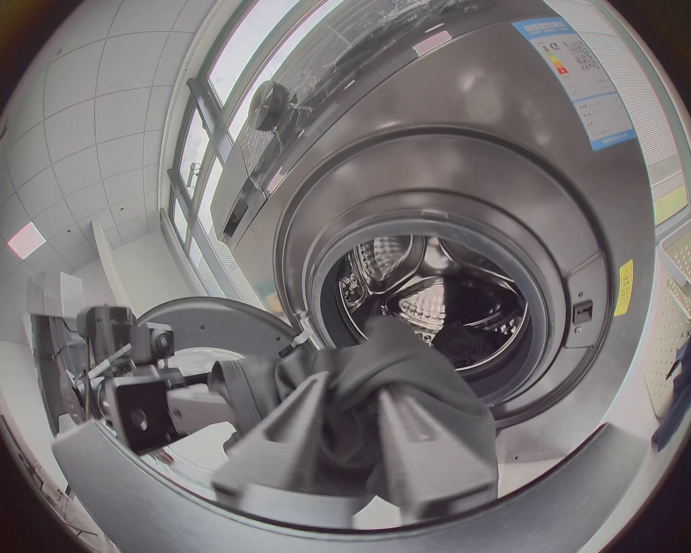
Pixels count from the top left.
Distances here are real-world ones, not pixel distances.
> Length of the straight line joining pixel [197, 184] and pixel [240, 339]?
97.2 in
> Give me the range from the camera to pixel [482, 290].
16.7 in
> Guess how far pixel [240, 339] is from the lens.
10.8 in
> How much distance separates the camera from pixel [303, 342]?
12.9 in
> Depth estimate for pixel [204, 140], please.
50.6 in
> Does pixel [380, 181] lie beyond 10 in of the camera? (Y/N)
N
> What's the camera depth reading for pixel [478, 367]?
10.1 in
> Could you estimate how far pixel [197, 184] is from the camera?
67.7 in
